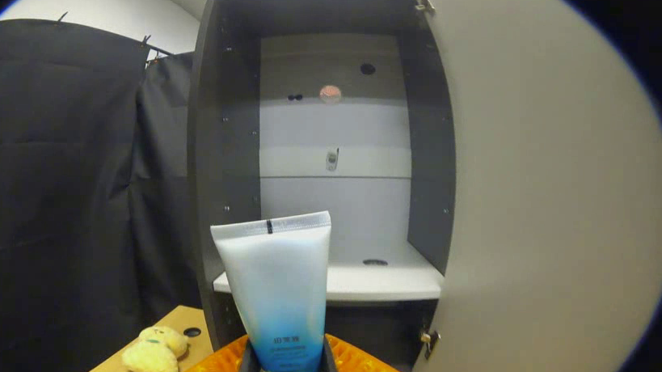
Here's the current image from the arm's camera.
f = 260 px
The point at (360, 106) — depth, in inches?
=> That's 23 in.
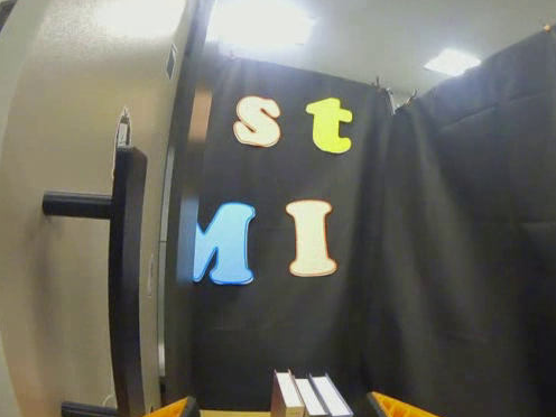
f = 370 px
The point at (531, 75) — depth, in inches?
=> That's 28 in.
